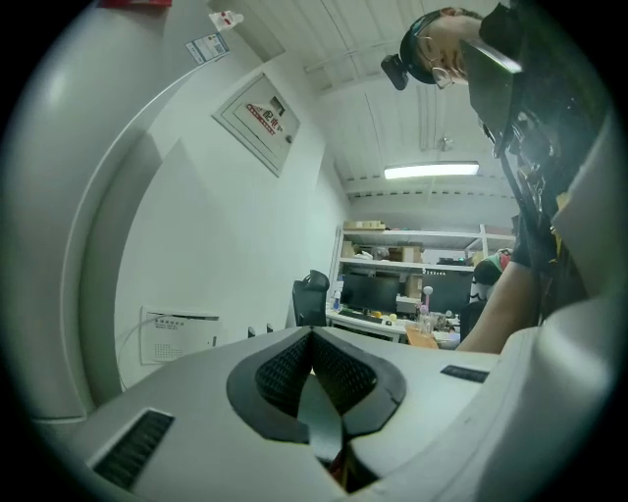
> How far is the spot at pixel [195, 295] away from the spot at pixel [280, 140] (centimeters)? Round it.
93 cm
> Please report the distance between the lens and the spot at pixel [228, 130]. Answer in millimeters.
490 mm
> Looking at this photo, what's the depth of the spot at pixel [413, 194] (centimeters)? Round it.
234 cm
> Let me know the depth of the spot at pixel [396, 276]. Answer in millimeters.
2177 mm
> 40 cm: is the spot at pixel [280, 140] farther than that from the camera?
Yes
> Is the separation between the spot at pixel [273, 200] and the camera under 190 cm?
Yes
